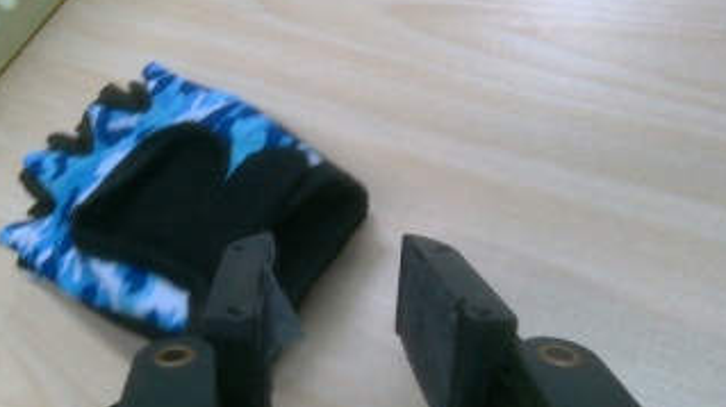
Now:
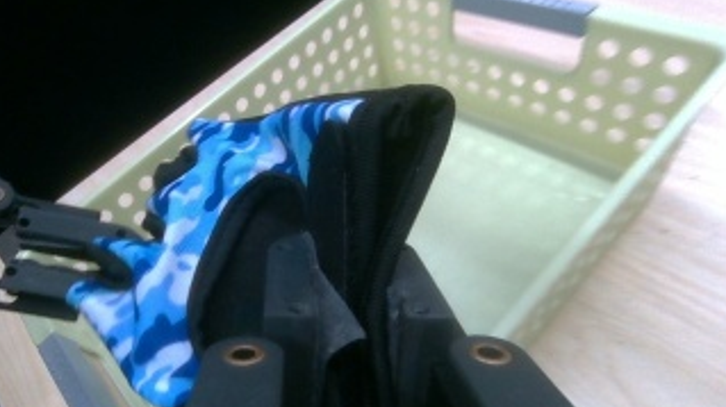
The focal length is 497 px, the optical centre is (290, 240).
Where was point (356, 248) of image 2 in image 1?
moved
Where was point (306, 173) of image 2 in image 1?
moved
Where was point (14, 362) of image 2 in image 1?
out of view
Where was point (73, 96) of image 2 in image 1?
out of view
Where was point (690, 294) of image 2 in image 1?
out of view
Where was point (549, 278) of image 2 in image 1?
out of view
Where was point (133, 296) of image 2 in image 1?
moved
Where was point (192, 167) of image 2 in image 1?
moved
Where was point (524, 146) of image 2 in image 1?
out of view
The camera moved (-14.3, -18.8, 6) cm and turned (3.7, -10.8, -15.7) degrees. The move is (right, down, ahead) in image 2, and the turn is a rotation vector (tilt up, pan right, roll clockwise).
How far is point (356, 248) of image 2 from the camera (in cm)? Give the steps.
Same point in image 1: it moved, so can't triangulate
Estimated depth ≈ 8.6 cm
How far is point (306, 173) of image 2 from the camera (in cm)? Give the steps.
Same point in image 1: it moved, so can't triangulate
Estimated depth ≈ 10.1 cm
